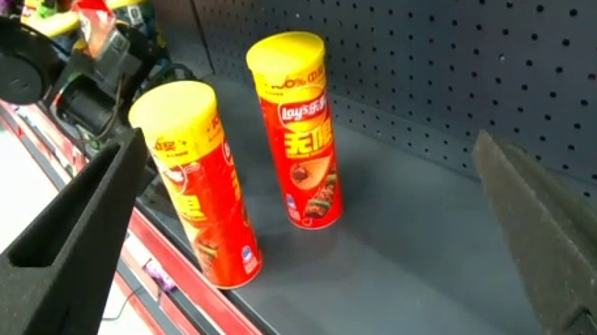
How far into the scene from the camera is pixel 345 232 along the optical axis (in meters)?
0.472

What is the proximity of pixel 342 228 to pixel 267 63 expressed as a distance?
21.0 centimetres

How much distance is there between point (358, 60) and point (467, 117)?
154 millimetres

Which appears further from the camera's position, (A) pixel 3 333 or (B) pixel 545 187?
(B) pixel 545 187

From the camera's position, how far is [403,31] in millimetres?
482

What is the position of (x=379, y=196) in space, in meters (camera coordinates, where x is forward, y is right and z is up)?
(0.507, 0.093, -0.033)

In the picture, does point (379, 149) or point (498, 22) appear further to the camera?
point (379, 149)

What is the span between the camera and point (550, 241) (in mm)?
94

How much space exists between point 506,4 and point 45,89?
18.60 inches

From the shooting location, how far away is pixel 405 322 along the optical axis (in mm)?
386

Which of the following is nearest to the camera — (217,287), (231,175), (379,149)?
(231,175)

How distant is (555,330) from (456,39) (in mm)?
398

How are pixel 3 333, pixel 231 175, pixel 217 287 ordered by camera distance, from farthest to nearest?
pixel 217 287
pixel 231 175
pixel 3 333

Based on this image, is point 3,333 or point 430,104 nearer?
point 3,333

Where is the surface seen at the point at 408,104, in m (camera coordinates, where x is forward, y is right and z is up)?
(0.524, 0.130, 0.075)

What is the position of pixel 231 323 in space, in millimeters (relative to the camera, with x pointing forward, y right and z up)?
(425, -66, -154)

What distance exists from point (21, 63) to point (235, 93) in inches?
14.25

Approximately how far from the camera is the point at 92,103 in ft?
1.504

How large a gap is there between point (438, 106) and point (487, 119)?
0.185 feet

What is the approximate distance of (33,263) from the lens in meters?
0.081

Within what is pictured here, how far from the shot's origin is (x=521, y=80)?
1.359ft

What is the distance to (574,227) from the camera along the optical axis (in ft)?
0.305

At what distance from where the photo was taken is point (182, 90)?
13.17 inches
